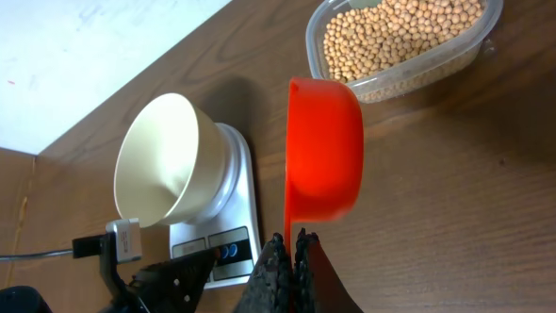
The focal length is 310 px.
Estimate depth: the point at (351,81). (in millimetres) No need to be exact.
287 millimeters
Please estimate how far the point at (71,280) lies from the point at (524,94). (in millimetres) No need to be exact.
788 millimeters
What's the camera's distance to the point at (424,148)? (in millimetres) No need to be exact.
286 millimeters
camera to the point at (133,62) distance pls
(in millimetres) No need to be exact.
644 millimeters
